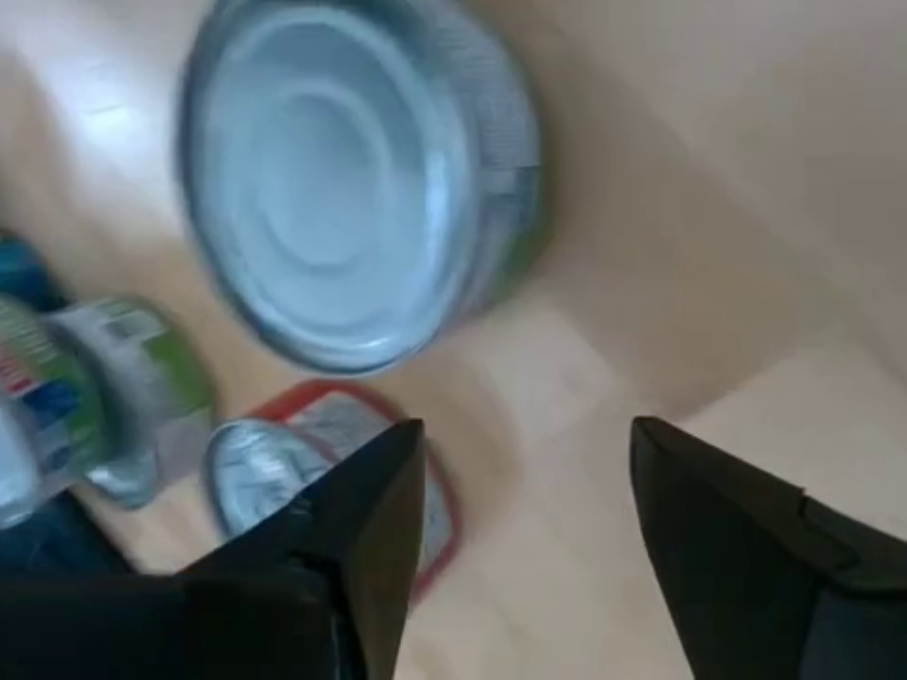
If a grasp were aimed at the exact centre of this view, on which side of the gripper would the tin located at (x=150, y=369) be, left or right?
left
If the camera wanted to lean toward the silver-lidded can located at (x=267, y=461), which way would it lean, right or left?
left
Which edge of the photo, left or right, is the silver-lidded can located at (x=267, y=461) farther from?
right
